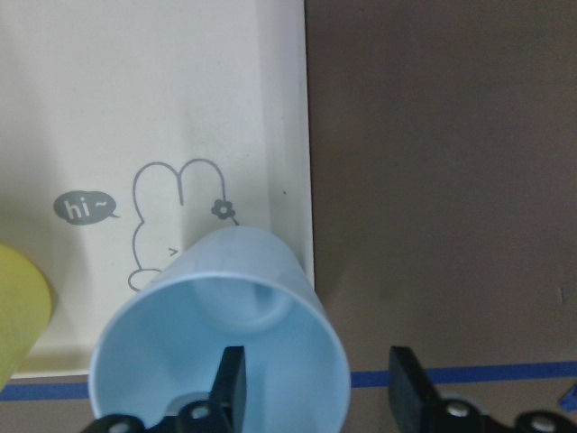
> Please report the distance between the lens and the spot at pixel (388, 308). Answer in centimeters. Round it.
21 cm.
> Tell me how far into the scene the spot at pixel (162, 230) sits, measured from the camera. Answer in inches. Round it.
8 in.
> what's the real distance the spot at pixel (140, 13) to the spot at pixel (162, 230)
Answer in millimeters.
93 mm.
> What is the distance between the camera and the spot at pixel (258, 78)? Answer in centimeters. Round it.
18 cm.
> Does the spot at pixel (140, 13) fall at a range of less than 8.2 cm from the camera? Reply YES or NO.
NO.
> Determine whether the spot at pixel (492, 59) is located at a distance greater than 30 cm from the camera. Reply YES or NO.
NO.
